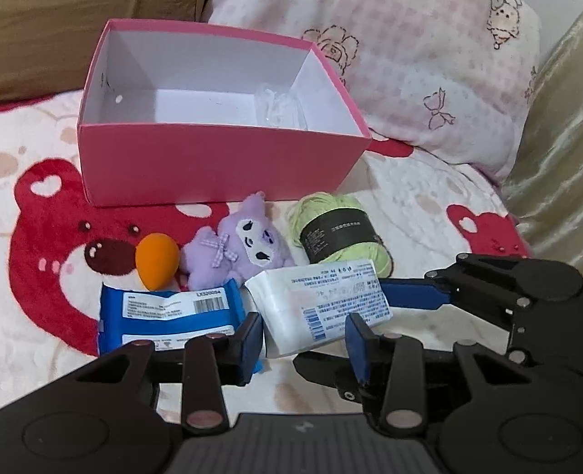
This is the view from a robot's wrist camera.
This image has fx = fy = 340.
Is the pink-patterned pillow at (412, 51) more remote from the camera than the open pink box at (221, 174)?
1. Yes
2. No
1.

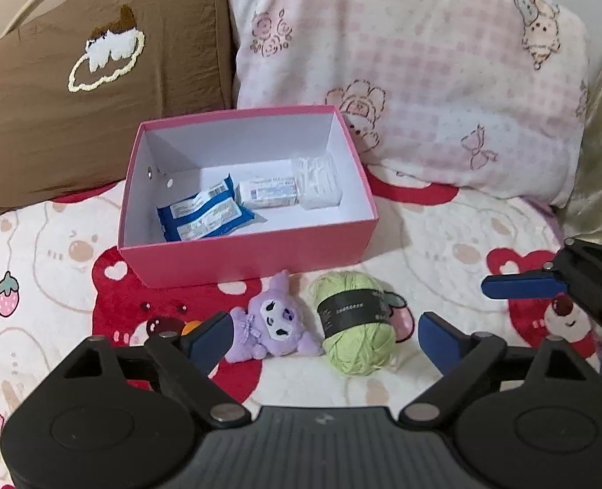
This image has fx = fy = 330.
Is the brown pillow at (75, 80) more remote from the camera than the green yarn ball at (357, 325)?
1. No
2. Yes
2.

